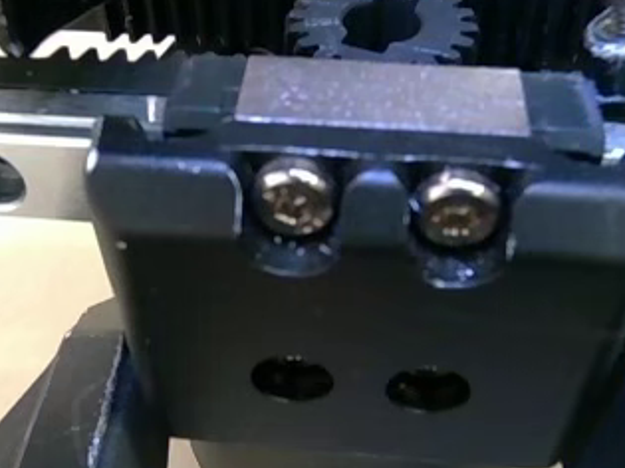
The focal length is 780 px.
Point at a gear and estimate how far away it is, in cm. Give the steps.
Pixel: (393, 18)
Edge pixels: (288, 18), (475, 18)
Span in pixels = 475 - 288 = 187 px
Physical span: about 1.7 cm
Distance from the camera = focal length * physical span / span in pixels = 780 * 1.7 / 187 = 7.1 cm
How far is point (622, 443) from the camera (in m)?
0.070
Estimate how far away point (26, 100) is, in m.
0.063
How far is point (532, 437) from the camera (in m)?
0.064
